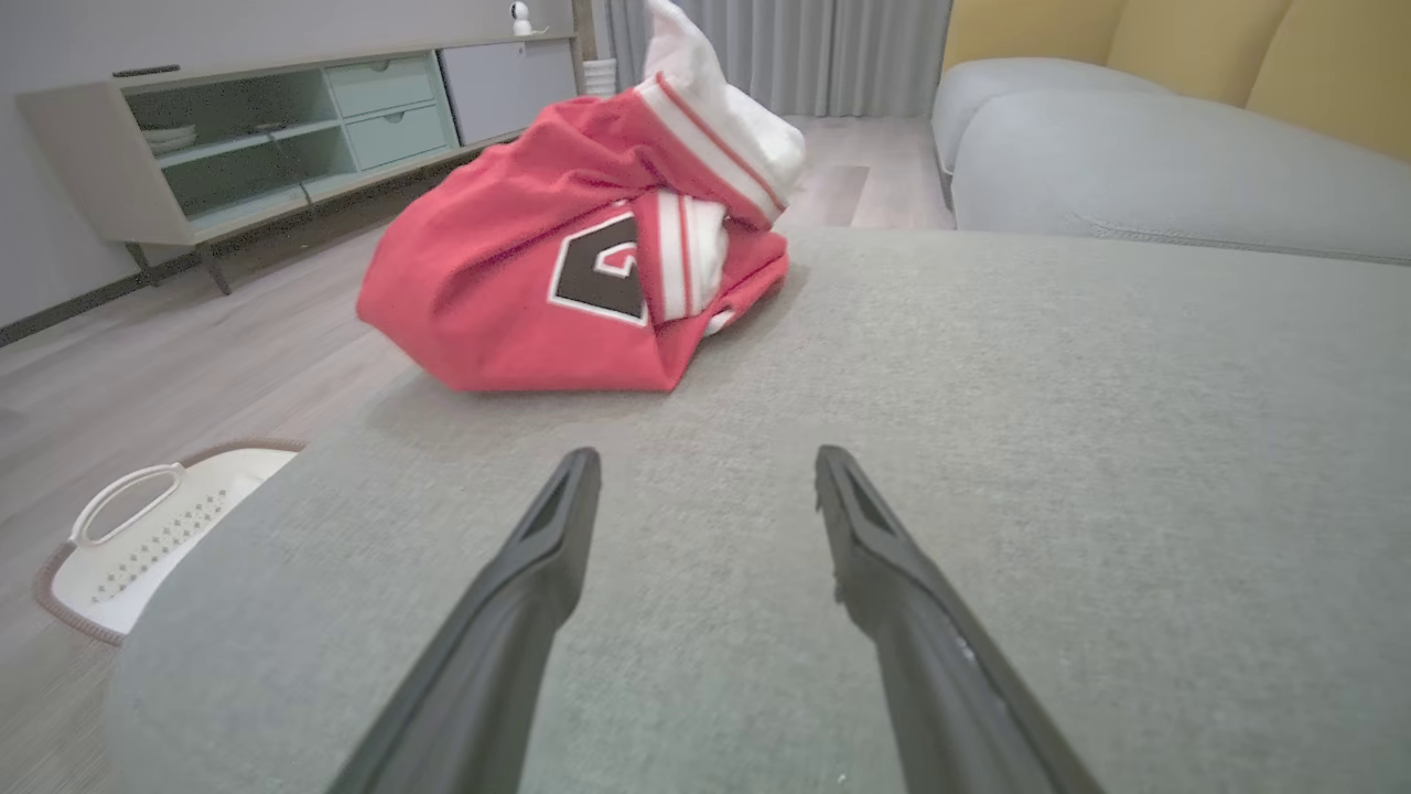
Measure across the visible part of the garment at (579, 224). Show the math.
Real size ≈ 12.0 cm
Edge pixels: (503, 146), (696, 344)
Size in pixels = √((696 - 503)² + (344 - 146)²) = 277 px
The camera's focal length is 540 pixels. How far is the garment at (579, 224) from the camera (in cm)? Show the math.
Distance = focal length · real size / size in pixels = 540 · 12.0 / 277 = 23.4 cm
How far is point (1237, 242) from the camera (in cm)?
50.3
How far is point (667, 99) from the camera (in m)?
0.24
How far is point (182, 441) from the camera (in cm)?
86.0
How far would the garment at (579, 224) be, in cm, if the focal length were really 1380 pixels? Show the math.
Distance = focal length · real size / size in pixels = 1380 · 12.0 / 277 = 59.8 cm
